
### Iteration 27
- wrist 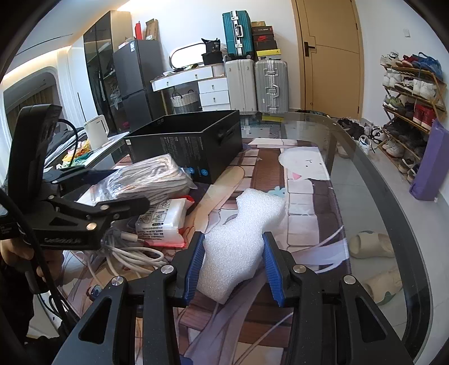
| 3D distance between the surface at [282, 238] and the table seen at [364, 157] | 27.7 centimetres |
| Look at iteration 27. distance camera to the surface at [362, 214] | 16.2 centimetres |
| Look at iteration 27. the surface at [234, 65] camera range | 145.3 centimetres |

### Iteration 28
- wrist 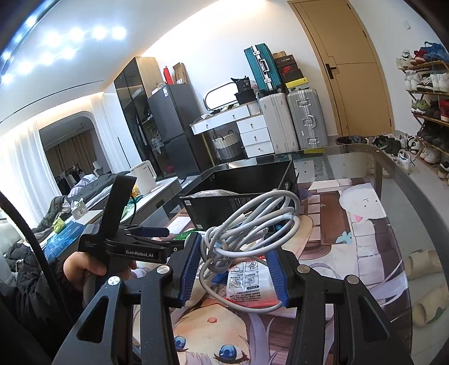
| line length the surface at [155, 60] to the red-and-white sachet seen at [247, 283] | 348.1 centimetres |
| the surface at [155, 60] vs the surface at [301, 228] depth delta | 192.0 centimetres |
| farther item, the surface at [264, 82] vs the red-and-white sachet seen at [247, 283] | the surface at [264, 82] |

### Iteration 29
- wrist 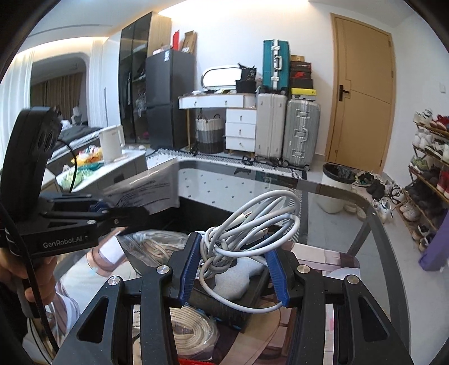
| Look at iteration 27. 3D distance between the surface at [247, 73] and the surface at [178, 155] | 177.7 centimetres |
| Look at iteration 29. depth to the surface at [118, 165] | 85.9 centimetres |
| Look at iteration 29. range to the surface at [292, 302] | 6.2 centimetres |
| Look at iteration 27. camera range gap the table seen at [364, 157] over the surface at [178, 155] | 5.5 centimetres |
